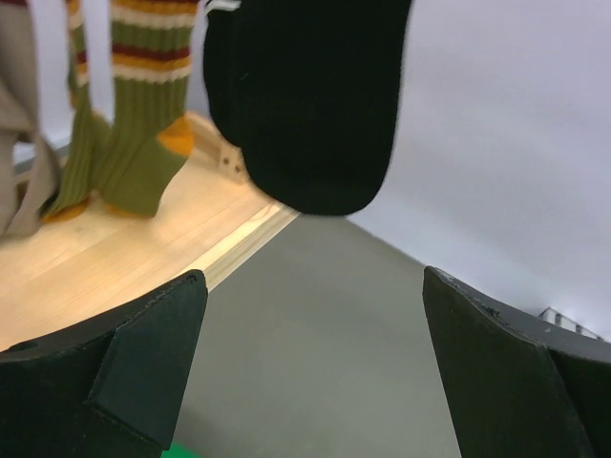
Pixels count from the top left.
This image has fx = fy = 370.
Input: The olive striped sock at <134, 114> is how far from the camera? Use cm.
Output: The olive striped sock at <134, 114> lies at roughly 38.3 centimetres from the camera.
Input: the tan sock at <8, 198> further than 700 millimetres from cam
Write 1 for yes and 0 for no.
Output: 0
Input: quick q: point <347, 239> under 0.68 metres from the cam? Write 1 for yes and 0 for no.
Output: 1
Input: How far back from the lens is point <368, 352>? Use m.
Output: The distance between the lens and point <368, 352> is 0.419 metres.
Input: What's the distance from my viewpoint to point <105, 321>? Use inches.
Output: From the viewpoint of this photo, point <105, 321> is 3.6 inches away.
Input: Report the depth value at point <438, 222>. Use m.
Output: Point <438, 222> has a depth from the camera of 0.536 metres.
